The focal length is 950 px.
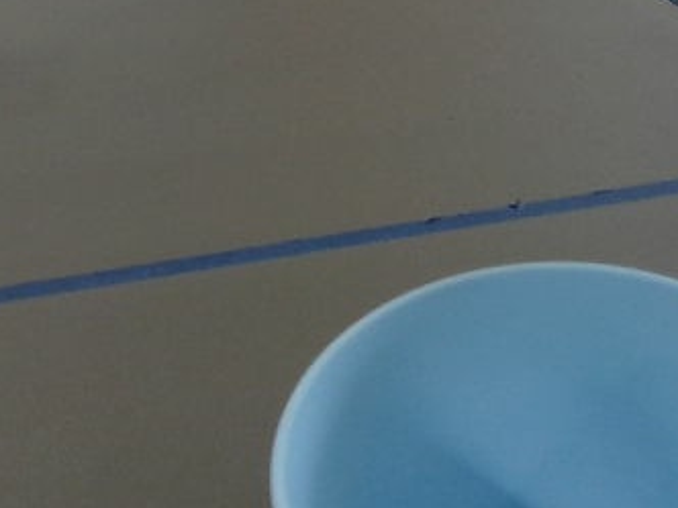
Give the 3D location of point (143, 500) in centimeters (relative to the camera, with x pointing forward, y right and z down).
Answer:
(24.4, -4.8, 6.1)

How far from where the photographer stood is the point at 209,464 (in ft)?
0.823

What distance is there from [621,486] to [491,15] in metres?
0.373

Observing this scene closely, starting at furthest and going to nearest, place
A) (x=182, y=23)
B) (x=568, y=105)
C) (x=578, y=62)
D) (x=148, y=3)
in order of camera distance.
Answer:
(x=148, y=3)
(x=182, y=23)
(x=578, y=62)
(x=568, y=105)

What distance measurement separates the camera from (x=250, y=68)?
474 mm

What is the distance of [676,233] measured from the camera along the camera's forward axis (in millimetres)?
308

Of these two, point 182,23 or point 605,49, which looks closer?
point 605,49

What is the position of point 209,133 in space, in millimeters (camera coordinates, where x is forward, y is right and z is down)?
(416, -55, -52)

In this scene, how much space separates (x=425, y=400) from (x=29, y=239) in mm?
233

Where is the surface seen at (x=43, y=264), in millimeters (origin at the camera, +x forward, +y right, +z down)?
(343, -102, 3)

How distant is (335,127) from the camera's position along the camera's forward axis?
0.407 m

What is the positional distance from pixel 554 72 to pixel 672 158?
9.5 cm

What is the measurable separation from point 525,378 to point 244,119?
0.278 metres

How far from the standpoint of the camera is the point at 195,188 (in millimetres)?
375

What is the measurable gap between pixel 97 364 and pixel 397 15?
297 millimetres

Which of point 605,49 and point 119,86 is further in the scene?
point 119,86

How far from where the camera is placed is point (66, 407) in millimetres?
278

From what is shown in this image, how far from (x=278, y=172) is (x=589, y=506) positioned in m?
0.229

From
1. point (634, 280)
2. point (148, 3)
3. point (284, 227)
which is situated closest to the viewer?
point (634, 280)

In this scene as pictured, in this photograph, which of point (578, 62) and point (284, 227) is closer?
point (284, 227)

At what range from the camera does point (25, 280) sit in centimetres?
33.6

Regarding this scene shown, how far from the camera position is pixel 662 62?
1.394 feet

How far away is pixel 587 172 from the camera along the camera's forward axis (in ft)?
1.143
